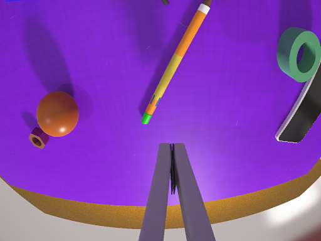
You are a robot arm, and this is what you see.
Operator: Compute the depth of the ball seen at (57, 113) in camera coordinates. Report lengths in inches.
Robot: It's about 4.1 in away.
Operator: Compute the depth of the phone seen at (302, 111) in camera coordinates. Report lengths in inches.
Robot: It's about 5.5 in away.
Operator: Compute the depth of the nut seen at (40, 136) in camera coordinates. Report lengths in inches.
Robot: It's about 6.1 in away.
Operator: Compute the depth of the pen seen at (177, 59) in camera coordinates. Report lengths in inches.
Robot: It's about 4.4 in away.
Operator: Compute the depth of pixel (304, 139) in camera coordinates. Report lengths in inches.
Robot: It's about 7.3 in away.
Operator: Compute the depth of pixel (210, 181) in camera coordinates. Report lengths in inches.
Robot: It's about 9.3 in away.
